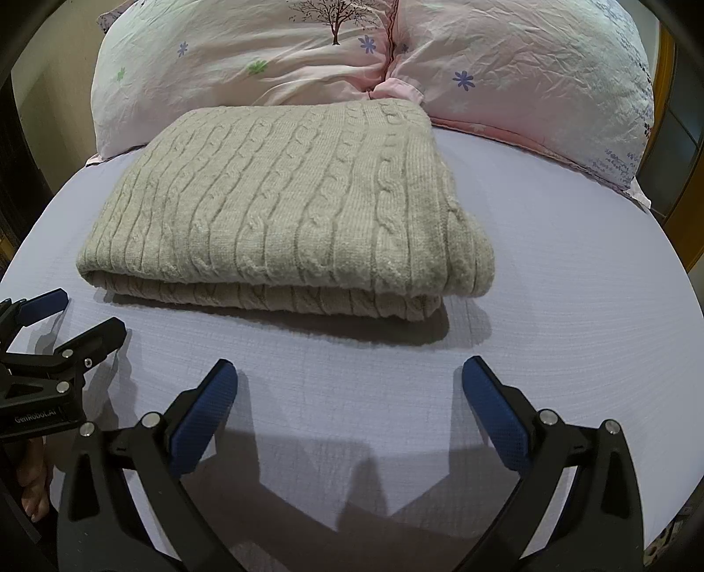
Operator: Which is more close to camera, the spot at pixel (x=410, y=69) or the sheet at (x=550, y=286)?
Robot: sheet at (x=550, y=286)
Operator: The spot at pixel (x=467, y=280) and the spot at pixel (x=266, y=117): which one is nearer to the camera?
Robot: spot at pixel (x=467, y=280)
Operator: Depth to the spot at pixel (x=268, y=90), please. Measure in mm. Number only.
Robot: 251
